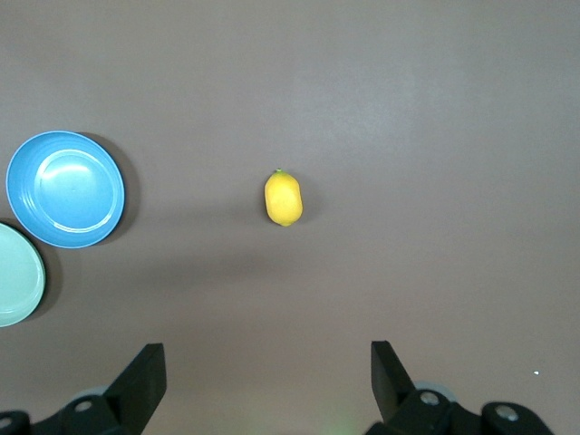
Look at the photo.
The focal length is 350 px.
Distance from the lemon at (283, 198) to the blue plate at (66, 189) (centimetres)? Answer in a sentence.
It's about 37.9 cm.
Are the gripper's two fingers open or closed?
The gripper's fingers are open, with a wide gap between them.
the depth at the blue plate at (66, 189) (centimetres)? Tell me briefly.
60.0 cm or so.
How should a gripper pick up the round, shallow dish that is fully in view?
Grip it by the rim.
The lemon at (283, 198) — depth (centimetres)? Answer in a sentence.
That's 54.8 cm.
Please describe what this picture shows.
The picture shows a yellow lemon, a blue plate and part of a pale green plate on a plain grey surface, with two black gripper fingers at the bottom edge.
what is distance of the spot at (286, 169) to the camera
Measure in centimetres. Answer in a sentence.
I'd say 59.7 cm.
